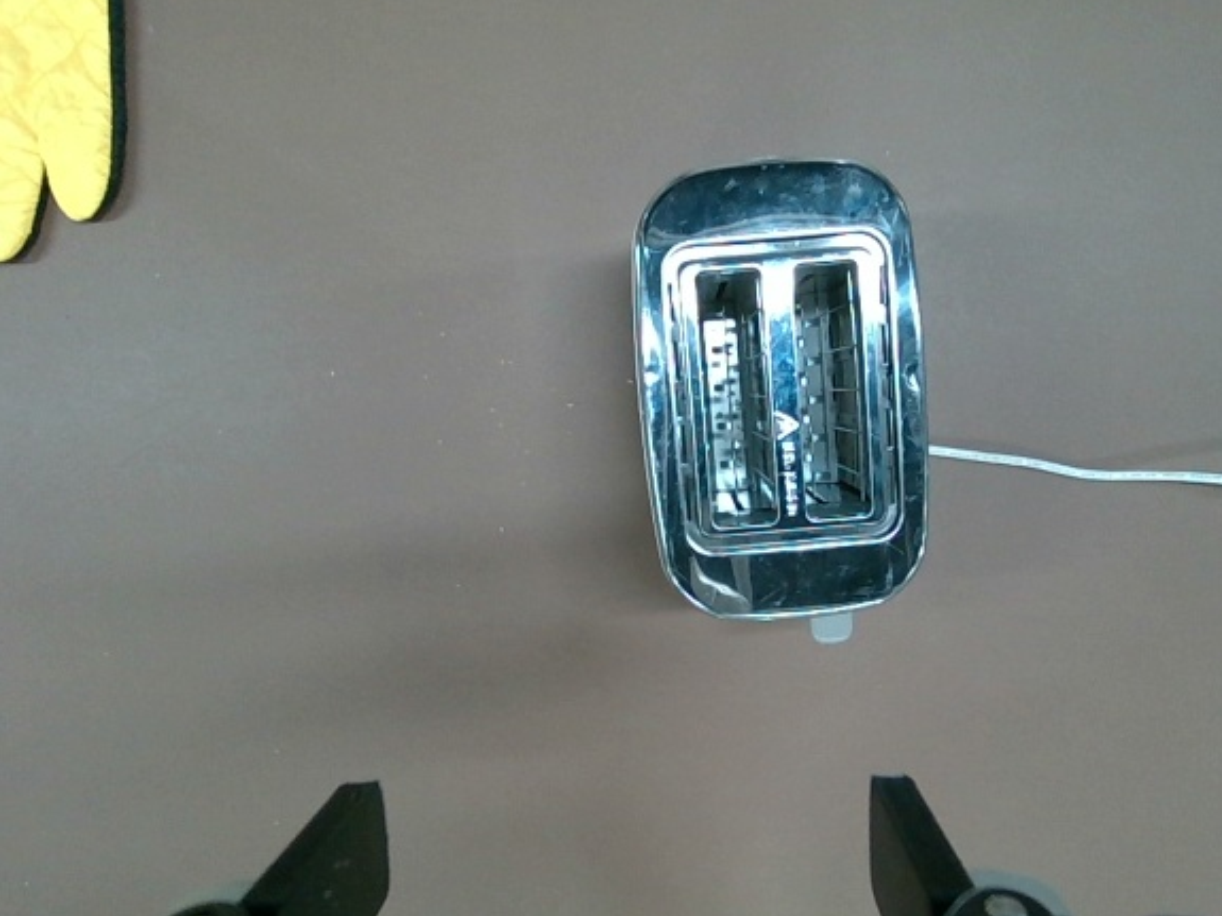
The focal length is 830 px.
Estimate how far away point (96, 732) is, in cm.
65.2
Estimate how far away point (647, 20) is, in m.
0.591
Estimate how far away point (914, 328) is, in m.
0.444
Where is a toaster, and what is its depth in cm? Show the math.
Pixel: (778, 443)
Edge pixels: (768, 162), (793, 614)
Apparent size = √((793 − 768)² + (614 − 162)²) = 453 px
Actual size ≈ 24.6 cm
Depth = focal length × actual size / apparent size = 830 × 24.6 / 453 = 45.1 cm
